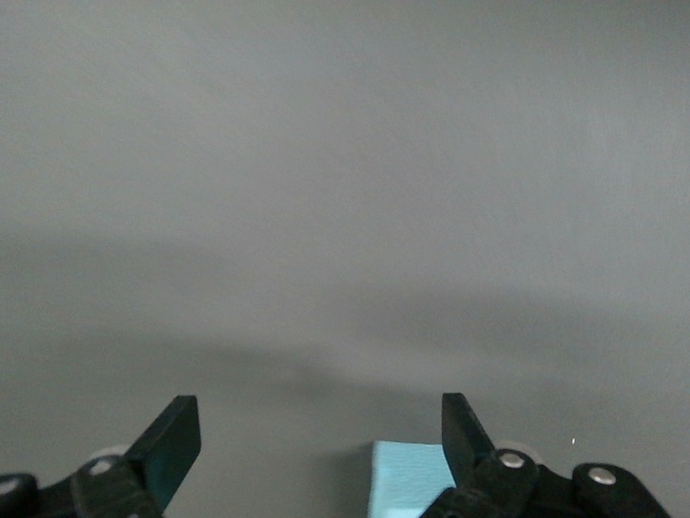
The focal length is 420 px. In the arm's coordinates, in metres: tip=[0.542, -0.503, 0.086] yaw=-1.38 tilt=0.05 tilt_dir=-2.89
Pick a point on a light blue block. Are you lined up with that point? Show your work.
Light blue block: pixel (411, 474)
Where the gripper would land: (331, 343)
Error right in the image ≈ 0.049 m
Error up in the image ≈ -0.088 m
Image right, in the arm's axes = (cos(yaw), sin(yaw)) = (cos(-1.38), sin(-1.38)) = (0.190, -0.982)
Image up, in the arm's axes = (-sin(yaw), cos(yaw)) = (0.982, 0.190)
Move = error right × image right + error up × image up = 0.049 × (0.190, -0.982) + (-0.088) × (0.982, 0.190) = (-0.077, -0.065) m
Goal = tip + move = (0.542, -0.503) + (-0.077, -0.065) = (0.465, -0.568) m
Length of the move = √((-0.077)² + (-0.065)²) = 0.101 m
Lined up (within 0.02 m)? 0.101 ≥ 0.02, so no
